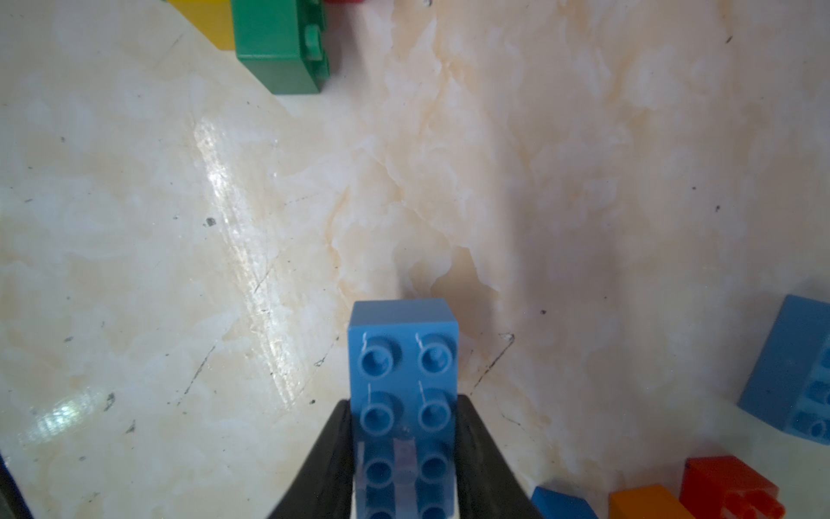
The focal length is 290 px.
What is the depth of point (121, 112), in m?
0.11
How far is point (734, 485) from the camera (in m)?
0.15
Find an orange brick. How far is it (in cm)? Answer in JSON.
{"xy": [649, 501], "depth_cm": 15.7}
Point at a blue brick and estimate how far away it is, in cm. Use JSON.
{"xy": [402, 334], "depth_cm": 8.2}
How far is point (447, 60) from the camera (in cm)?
12.3
